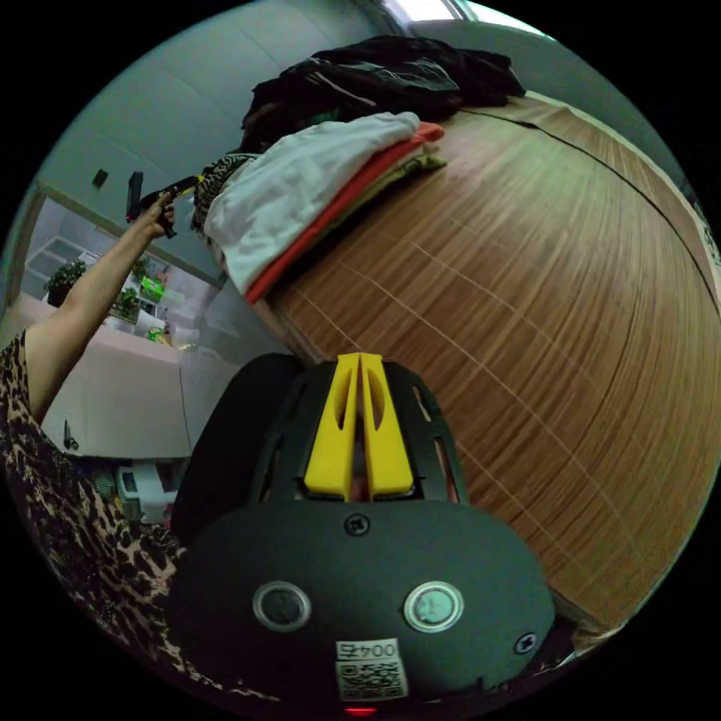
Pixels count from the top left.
For this image, is the camera closer to pixel column 524, row 396 or not, when compared with pixel column 315, row 321?
A) Yes
B) No
Answer: A
How far back from the lens is pixel column 330, row 297?
A) 0.830 metres
B) 0.517 metres
C) 0.322 metres
Answer: C
Pixel column 529, row 394 further away than pixel column 483, row 270?
A) Yes
B) No
Answer: B
From where this photo was taken, how far away is pixel column 441, row 333?
A) 0.112 metres
B) 0.167 metres
C) 0.075 metres
D) 0.249 metres
Answer: D
How far is pixel column 395, row 333 from where the picture was taken?
A) 0.271 metres
B) 0.788 metres
C) 0.387 metres
D) 0.552 metres
Answer: A
Work out how far pixel column 483, row 270 is from pixel column 395, row 333.
A) 0.106 metres
B) 0.152 metres
Answer: B
Give an estimate of the distance between pixel column 529, row 394 and pixel column 330, row 297.
A) 0.308 metres
B) 0.638 metres
C) 0.149 metres
D) 0.072 metres
Answer: A
